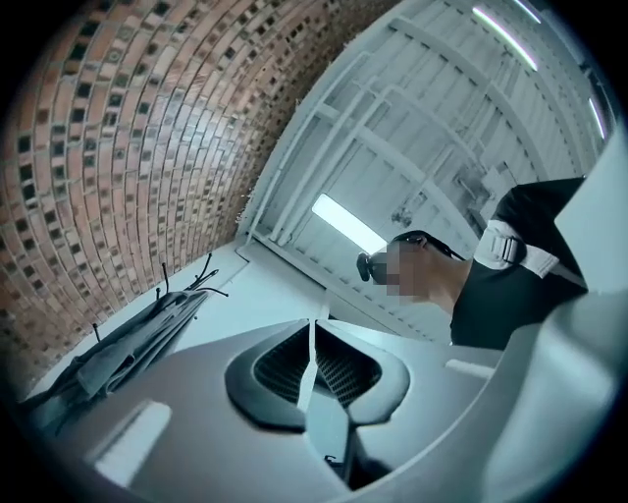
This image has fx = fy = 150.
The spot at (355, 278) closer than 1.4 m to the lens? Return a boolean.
false
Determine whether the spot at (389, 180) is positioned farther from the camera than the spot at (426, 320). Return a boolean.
false
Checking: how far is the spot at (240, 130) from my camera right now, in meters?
0.71
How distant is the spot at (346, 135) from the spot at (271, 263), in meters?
1.59
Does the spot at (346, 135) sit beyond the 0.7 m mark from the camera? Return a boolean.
true
